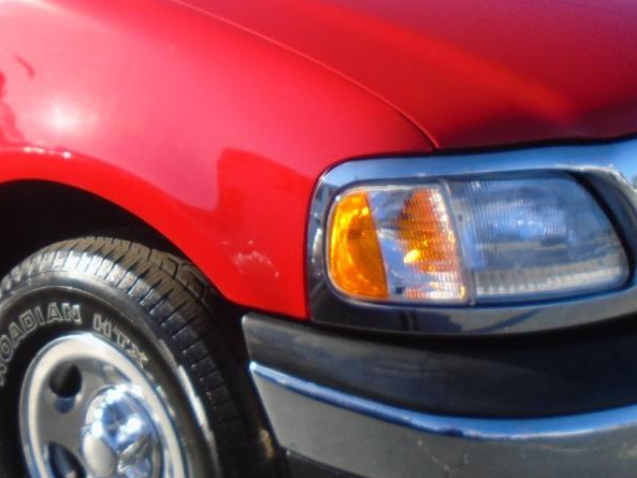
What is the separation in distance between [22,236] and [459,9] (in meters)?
1.11

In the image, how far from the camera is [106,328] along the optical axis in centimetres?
234

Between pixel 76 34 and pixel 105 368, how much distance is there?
645 mm

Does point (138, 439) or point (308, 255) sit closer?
point (308, 255)

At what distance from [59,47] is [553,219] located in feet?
3.12

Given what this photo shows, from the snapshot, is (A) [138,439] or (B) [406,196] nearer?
(B) [406,196]

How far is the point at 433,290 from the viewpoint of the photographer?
2.04 metres

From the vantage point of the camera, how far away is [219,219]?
2114mm

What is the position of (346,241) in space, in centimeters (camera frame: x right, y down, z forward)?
(4, 0, 202)

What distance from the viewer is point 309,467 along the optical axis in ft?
6.88

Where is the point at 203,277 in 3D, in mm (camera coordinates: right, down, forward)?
(-202, 68, 2245)

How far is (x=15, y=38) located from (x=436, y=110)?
875 millimetres

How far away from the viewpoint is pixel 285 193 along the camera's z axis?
204 centimetres

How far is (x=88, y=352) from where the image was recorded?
245 centimetres

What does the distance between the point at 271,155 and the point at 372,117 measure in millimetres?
172

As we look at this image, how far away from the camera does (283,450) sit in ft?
7.00

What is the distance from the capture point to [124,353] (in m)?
2.33

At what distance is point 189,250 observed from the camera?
217 cm

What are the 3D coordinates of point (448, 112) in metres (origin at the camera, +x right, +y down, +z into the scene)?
(0.20, -0.20, 2.04)

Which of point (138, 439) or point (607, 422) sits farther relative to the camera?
point (138, 439)

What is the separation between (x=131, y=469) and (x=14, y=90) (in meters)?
0.77
